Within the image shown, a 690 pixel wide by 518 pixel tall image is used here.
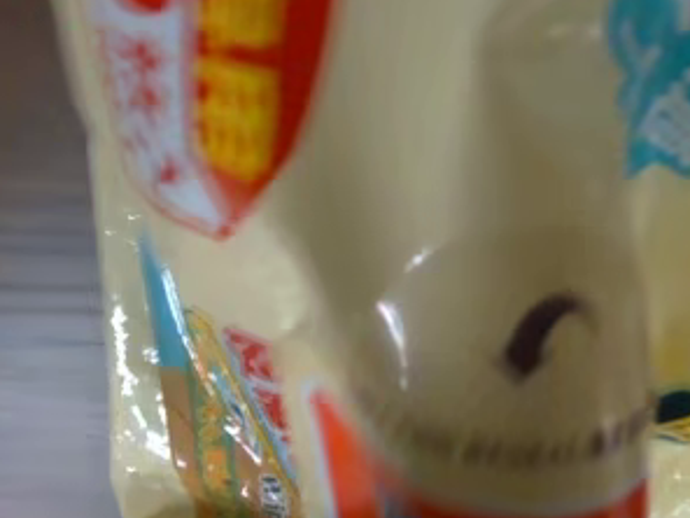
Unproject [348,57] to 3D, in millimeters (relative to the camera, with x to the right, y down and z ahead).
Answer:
(1, -26, 98)

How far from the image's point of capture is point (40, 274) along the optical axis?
0.153 meters

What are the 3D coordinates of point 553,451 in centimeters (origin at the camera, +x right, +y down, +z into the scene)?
(1.7, 1.6, 6.0)

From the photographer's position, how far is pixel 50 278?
0.503 feet

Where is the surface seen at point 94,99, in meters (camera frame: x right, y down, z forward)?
(-0.041, -0.027, 0.135)

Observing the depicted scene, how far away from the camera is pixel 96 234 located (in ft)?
0.479

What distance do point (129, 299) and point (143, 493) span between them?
0.143 feet

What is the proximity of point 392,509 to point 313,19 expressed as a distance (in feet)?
0.207

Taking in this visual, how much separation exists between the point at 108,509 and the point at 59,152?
8.0 centimetres

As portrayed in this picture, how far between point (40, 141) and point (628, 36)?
0.332ft

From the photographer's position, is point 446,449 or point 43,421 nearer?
point 446,449

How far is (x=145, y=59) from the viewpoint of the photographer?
0.360 ft

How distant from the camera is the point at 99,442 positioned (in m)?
0.166

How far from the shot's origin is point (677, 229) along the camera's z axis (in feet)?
0.335

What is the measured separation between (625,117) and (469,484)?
0.197 ft

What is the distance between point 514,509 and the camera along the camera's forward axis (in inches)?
2.39

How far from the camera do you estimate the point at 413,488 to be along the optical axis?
0.064 metres

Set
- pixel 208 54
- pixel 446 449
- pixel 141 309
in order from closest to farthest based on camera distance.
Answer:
1. pixel 446 449
2. pixel 208 54
3. pixel 141 309

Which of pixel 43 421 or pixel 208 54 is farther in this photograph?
pixel 43 421

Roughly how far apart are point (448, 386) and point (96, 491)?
13.2cm

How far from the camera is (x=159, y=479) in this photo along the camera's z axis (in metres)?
0.158

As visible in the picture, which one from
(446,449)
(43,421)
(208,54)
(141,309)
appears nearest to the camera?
(446,449)
